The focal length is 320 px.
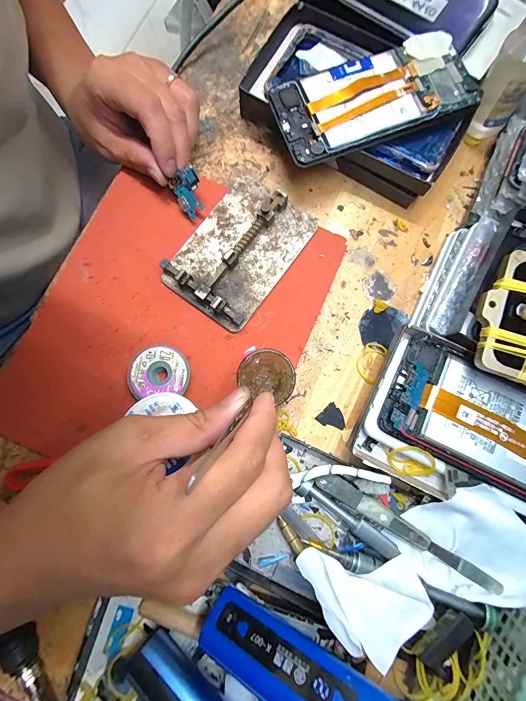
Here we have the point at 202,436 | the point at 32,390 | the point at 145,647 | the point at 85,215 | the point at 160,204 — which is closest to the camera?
the point at 202,436

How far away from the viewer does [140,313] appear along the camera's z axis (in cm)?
25.5

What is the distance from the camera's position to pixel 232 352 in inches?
9.94

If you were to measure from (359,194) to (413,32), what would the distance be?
4.93 inches

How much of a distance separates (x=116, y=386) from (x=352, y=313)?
196mm

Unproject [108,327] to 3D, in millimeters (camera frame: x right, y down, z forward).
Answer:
(-123, -18, 252)

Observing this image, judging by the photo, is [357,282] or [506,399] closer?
[506,399]

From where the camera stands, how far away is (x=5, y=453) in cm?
24.0

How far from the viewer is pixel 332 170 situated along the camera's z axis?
0.917 ft

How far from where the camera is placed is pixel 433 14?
261mm

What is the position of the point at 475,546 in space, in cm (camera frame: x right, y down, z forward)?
(14.0, 12.9, 20.9)

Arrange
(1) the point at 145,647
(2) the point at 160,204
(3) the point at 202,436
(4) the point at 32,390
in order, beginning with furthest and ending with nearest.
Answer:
1. (2) the point at 160,204
2. (4) the point at 32,390
3. (1) the point at 145,647
4. (3) the point at 202,436

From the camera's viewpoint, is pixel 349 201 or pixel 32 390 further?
pixel 349 201

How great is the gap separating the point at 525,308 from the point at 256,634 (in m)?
0.251

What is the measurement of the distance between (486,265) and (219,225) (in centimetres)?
20.1

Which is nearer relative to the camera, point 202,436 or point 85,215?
point 202,436

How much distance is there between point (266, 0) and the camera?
1.008 ft

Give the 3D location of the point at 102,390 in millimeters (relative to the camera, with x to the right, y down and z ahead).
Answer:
(-124, 31, 245)

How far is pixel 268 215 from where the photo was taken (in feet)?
0.826

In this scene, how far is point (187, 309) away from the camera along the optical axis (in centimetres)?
25.7

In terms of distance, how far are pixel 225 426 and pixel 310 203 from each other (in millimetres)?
212

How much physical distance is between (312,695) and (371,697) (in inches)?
1.17

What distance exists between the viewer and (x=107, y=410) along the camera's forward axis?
24.2cm
